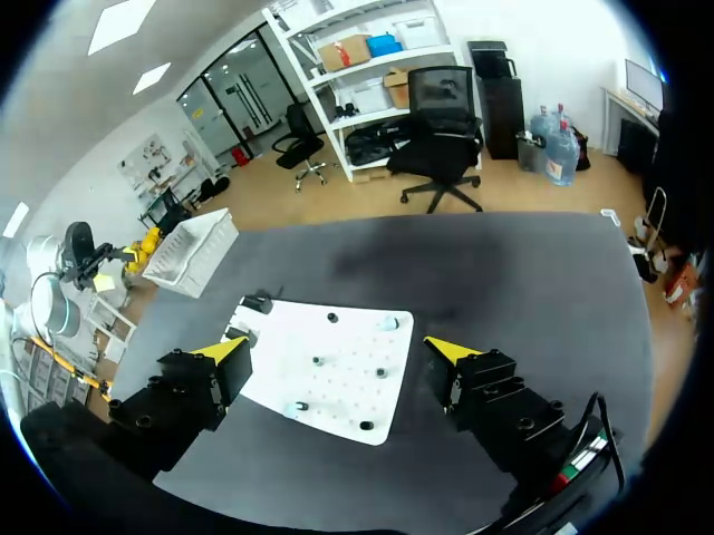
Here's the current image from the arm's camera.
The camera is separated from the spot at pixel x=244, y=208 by 2.660 m.
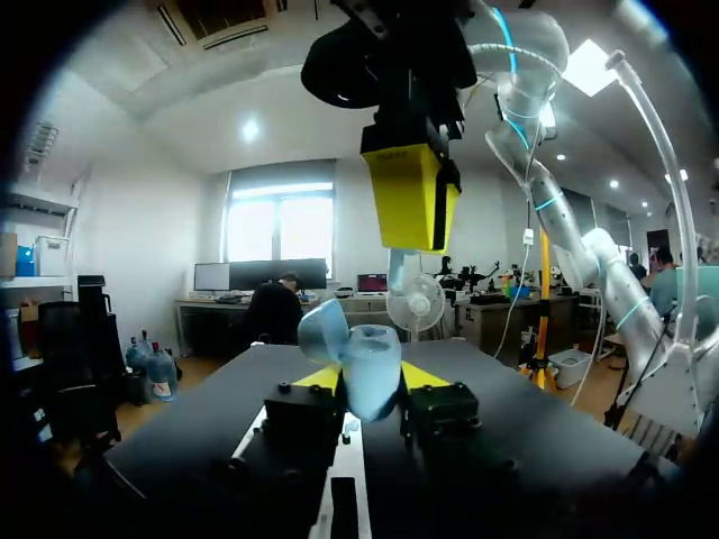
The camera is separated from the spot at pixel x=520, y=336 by 1.519 m.
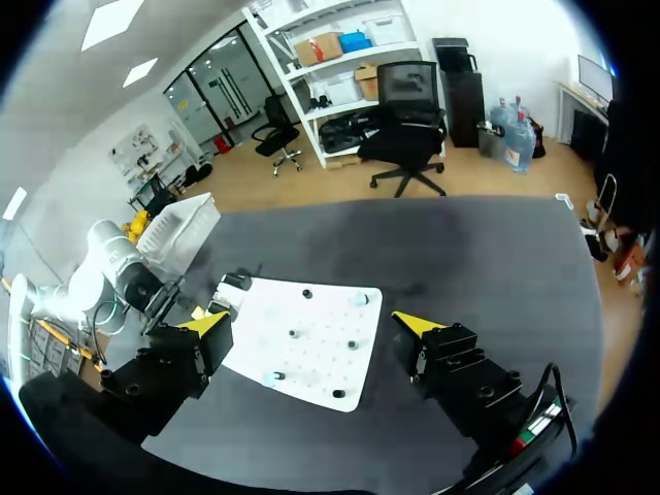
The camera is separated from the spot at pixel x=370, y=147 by 1.235 m.
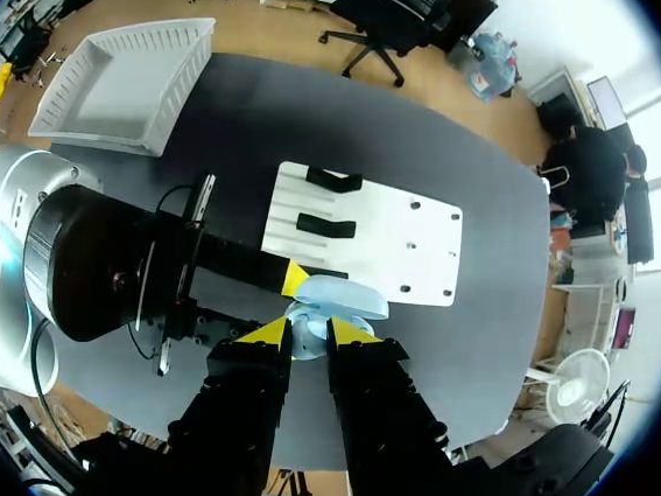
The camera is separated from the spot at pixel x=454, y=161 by 0.381 m.
